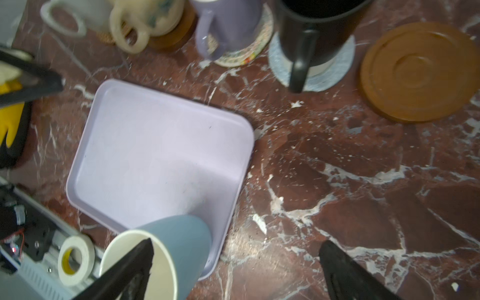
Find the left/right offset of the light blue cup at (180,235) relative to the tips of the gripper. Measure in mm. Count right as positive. -55
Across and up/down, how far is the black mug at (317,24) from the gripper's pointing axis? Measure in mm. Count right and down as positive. 63, -112
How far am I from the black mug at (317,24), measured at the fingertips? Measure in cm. 16.0
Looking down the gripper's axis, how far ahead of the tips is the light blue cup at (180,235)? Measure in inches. 2.2
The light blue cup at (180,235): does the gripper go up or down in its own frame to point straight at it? down
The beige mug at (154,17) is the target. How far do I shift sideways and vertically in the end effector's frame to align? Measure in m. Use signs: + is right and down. -0.114, -0.139
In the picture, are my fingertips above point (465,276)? yes
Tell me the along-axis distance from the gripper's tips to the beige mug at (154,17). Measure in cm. 22.5
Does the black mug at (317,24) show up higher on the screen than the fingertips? yes
